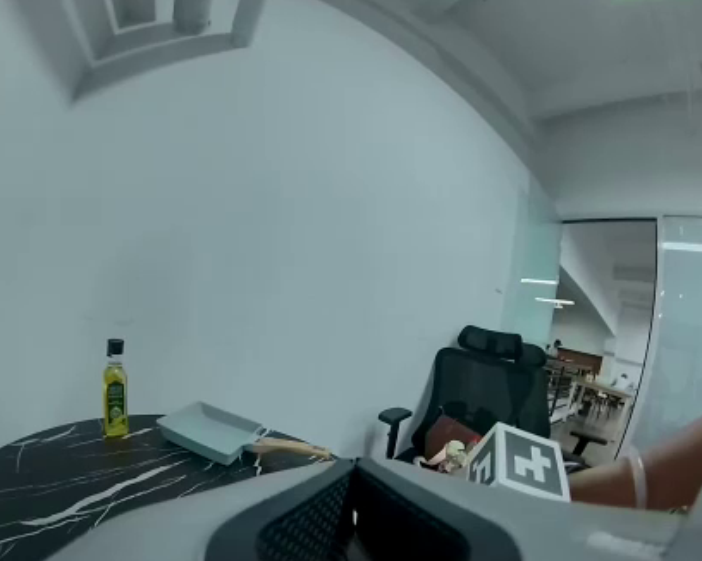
What's the straight distance from the spot at pixel (x=436, y=398) over to the spot at pixel (x=264, y=107)? Give it in m. Answer in JSON.
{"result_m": 1.54}
Between the spot at pixel (x=585, y=353) and the spot at pixel (x=405, y=279), which is nearer the lens? Answer in JSON.
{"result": "spot at pixel (x=405, y=279)"}
Is the spot at pixel (x=264, y=107) more remote from the camera than the spot at pixel (x=396, y=338)? Answer in JSON.
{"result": false}
Say the depth of the spot at pixel (x=475, y=269). Give it in m. Answer in JSON.
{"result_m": 1.55}
